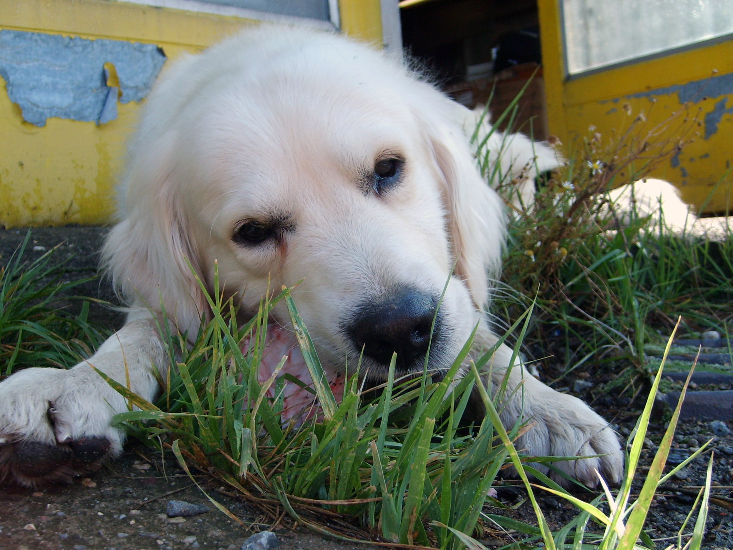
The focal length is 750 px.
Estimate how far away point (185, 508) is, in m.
0.355
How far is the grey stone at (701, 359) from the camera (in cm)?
60.5
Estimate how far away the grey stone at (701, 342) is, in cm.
64.9
